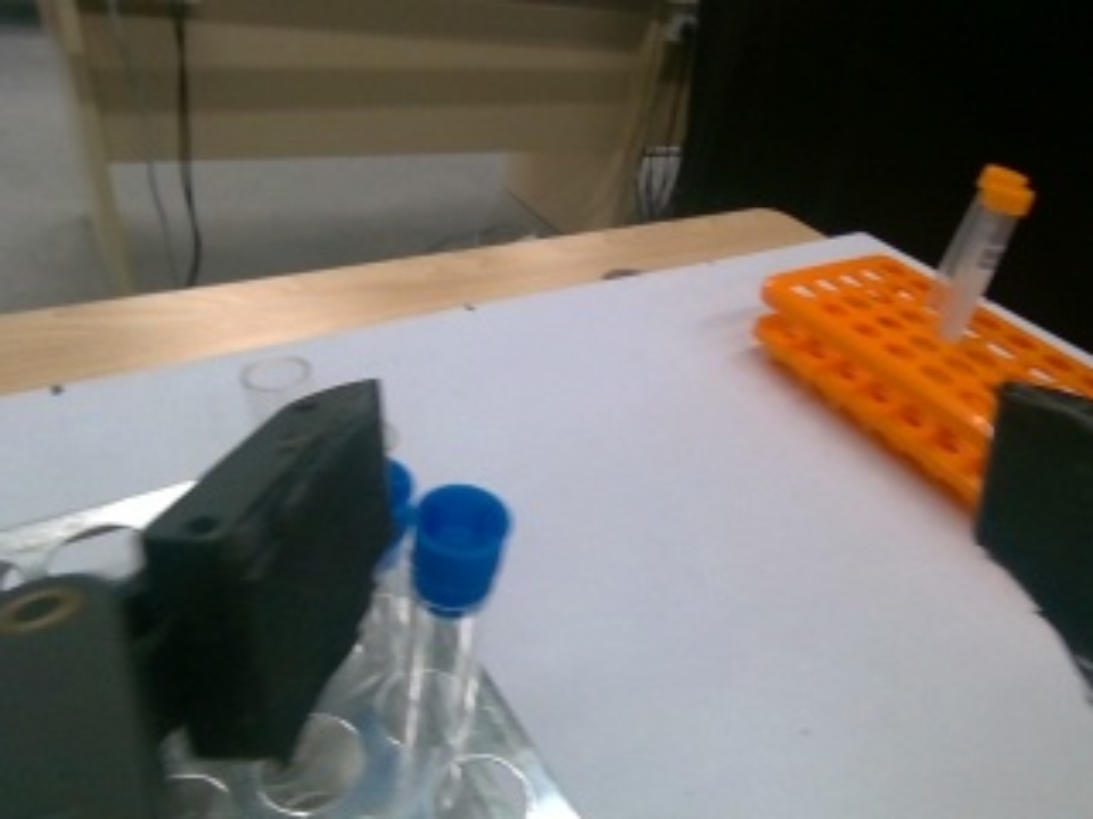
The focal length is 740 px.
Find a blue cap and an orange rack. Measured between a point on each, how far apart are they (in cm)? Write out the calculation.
Blue cap: at (466, 520), depth ≈ 12.7 cm
Orange rack: at (845, 332), depth ≈ 38.8 cm
Difference across the image ≈ 16.0 cm
Depth difference = 38.8 - 12.7 = 26.1 cm
Total distance = √(difference across the image² + depth difference²) = √(16.0² + 26.1²) = 30.6 cm
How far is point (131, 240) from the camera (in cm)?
142.5
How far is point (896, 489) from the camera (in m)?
0.37
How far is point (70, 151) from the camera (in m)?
2.01
